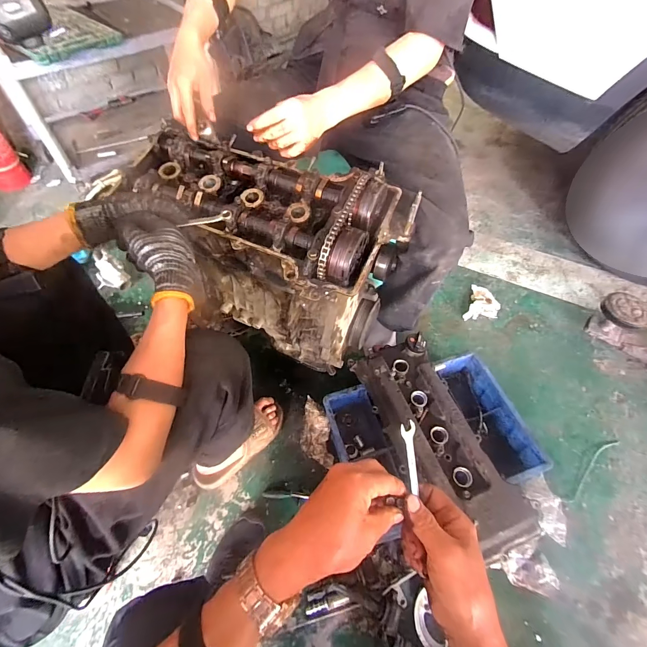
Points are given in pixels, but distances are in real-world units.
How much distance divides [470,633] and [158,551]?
692 millimetres

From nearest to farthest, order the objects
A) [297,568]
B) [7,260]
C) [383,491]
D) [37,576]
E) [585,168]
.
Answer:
[297,568]
[383,491]
[37,576]
[7,260]
[585,168]

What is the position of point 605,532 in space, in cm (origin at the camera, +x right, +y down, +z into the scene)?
(63.9, 47.3, 76.0)

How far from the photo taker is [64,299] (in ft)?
2.013

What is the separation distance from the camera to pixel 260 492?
799mm

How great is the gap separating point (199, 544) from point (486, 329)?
966 mm

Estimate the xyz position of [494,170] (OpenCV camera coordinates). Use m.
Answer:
(0.783, -0.702, 1.536)

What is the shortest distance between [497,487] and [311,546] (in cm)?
52.6

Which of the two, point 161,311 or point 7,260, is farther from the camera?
point 7,260

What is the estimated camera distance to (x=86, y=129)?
4.472 ft

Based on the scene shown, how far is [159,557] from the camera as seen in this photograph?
0.718 m

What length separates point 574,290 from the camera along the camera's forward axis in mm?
1178

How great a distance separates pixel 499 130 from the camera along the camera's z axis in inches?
57.32

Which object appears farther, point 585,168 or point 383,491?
point 585,168

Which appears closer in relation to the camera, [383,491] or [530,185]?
[383,491]

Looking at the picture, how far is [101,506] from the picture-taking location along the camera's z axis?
1.405ft

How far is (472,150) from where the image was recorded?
1.593 m

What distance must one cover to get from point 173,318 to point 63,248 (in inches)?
9.34

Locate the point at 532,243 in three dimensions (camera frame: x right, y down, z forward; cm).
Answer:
(79.8, -30.5, 128.2)

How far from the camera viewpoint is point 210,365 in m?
0.449

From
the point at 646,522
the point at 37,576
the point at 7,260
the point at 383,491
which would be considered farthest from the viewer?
the point at 646,522

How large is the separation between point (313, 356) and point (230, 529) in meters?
0.429

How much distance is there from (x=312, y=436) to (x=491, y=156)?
1.480 meters
